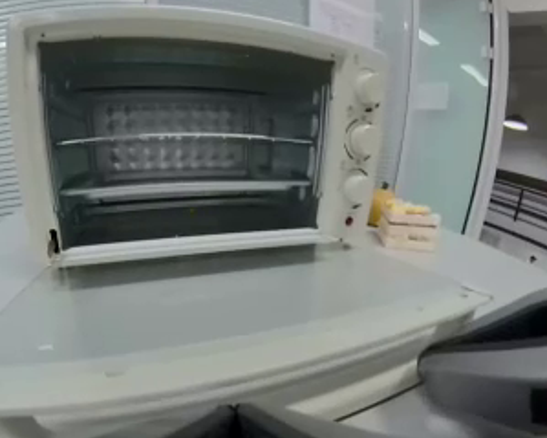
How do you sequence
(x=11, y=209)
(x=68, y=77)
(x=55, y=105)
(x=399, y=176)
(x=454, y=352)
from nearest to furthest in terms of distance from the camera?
1. (x=454, y=352)
2. (x=55, y=105)
3. (x=68, y=77)
4. (x=11, y=209)
5. (x=399, y=176)

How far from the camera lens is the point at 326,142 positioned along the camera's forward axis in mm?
342

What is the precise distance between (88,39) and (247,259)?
286 millimetres

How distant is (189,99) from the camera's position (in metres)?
0.459

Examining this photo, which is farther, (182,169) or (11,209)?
(11,209)

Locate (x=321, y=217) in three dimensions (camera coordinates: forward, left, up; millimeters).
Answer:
(361, -61, 3)

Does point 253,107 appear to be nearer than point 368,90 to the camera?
No

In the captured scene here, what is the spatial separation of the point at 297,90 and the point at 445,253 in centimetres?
34.0

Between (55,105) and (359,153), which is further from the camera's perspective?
(359,153)

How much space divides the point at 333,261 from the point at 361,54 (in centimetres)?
25.1

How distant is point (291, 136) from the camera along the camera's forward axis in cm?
41.1

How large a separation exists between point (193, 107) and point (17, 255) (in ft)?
1.222

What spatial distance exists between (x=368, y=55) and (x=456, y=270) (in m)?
0.301

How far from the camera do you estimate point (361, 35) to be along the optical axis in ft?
3.311

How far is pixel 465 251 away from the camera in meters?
0.456

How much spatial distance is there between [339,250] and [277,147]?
193 millimetres

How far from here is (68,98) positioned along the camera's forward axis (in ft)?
0.927

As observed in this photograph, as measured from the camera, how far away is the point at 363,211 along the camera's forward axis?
0.375m

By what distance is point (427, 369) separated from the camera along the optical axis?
12.3cm

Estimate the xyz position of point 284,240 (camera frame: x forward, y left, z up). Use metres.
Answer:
(0.332, -0.013, -0.026)

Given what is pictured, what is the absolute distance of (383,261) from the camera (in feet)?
1.190

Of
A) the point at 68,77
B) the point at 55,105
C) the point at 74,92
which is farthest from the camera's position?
the point at 74,92

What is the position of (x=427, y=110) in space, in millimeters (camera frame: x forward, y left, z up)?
(1516, -878, 628)
